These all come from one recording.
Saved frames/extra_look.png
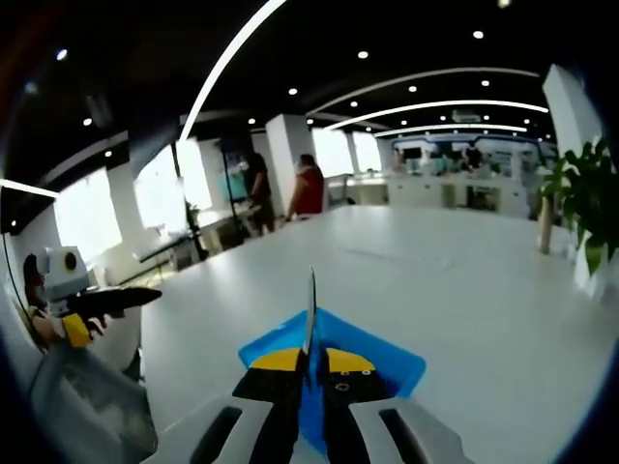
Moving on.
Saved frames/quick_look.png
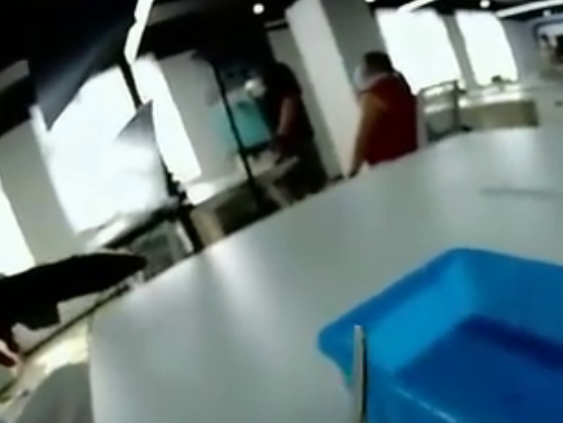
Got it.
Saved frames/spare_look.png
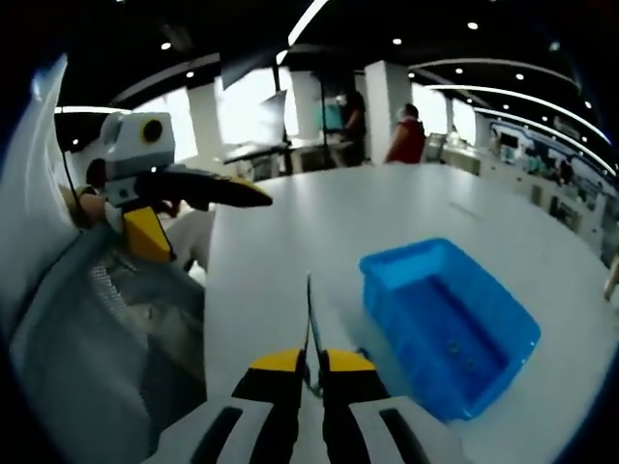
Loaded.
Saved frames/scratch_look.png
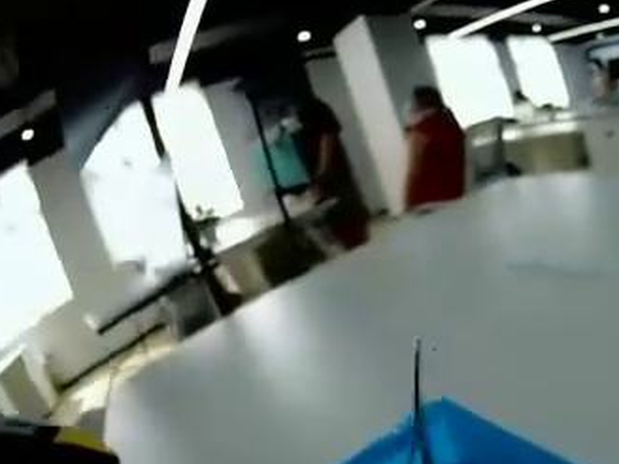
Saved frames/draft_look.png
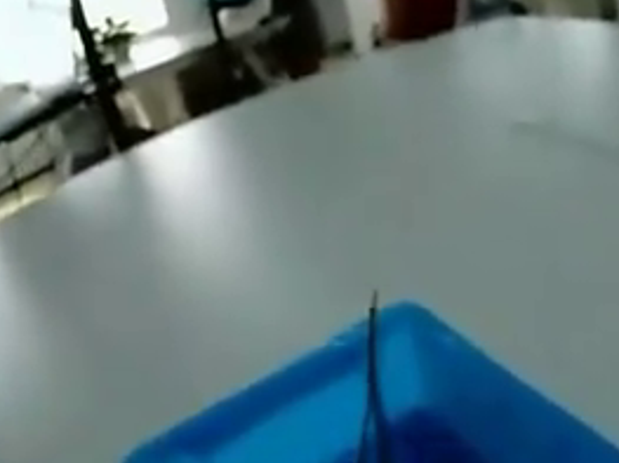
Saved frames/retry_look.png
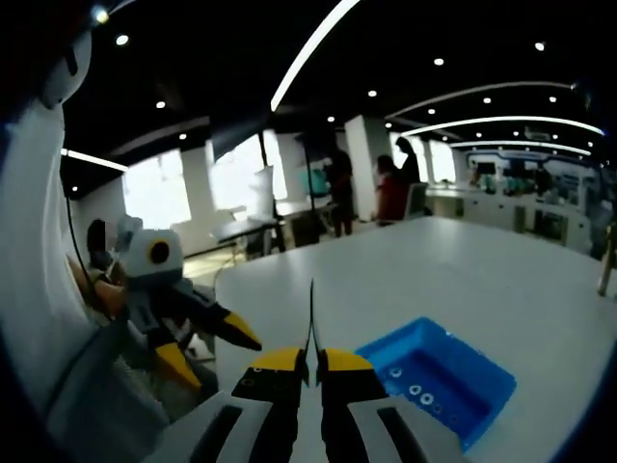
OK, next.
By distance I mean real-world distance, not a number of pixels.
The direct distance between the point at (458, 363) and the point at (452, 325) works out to 0.11 meters.
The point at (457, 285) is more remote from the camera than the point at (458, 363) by 0.20 meters.
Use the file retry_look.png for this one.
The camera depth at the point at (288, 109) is 3.25 meters.
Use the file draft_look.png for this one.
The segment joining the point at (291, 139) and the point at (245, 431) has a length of 0.42 meters.
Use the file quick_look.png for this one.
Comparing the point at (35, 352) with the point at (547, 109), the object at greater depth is the point at (35, 352).
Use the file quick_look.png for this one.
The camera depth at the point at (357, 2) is 4.01 meters.
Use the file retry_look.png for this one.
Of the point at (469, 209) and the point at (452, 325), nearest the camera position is the point at (452, 325).
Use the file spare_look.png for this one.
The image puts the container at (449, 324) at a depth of 0.17 meters.
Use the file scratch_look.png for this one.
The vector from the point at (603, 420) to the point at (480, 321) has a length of 0.20 meters.
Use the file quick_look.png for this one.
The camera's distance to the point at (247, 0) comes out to 3.91 meters.
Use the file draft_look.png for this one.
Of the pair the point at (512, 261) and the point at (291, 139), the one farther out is the point at (291, 139).
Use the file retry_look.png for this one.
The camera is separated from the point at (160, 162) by 3.24 meters.
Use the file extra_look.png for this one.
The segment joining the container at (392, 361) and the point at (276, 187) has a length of 4.72 meters.
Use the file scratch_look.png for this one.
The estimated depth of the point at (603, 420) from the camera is 0.19 meters.
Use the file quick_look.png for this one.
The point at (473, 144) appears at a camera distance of 0.93 meters.
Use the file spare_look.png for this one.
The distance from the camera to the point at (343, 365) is 0.08 meters.
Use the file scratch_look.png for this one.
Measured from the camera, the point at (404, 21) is 3.98 meters away.
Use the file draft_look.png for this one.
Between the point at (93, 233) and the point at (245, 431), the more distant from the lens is the point at (93, 233).
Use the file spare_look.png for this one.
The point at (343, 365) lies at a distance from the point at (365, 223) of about 0.31 meters.
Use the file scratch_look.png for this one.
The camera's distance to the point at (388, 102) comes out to 3.99 meters.
